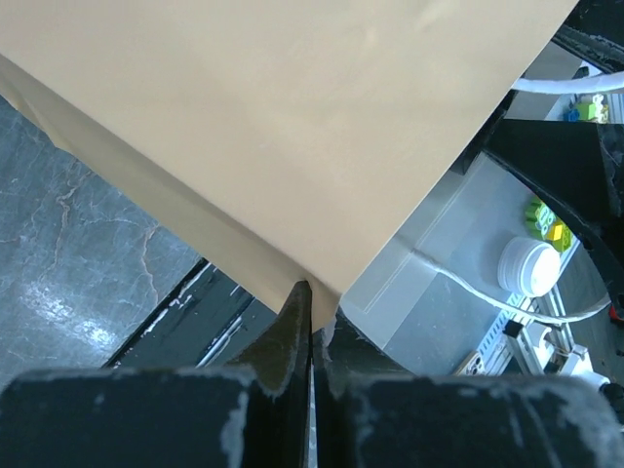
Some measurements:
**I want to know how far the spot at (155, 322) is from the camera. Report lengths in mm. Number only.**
355

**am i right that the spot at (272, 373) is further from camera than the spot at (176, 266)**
No

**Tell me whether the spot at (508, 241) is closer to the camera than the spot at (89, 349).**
No

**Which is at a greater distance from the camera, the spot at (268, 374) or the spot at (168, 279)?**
spot at (168, 279)

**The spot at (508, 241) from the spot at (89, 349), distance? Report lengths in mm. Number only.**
610

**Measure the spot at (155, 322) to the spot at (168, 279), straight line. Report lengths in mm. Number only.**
38

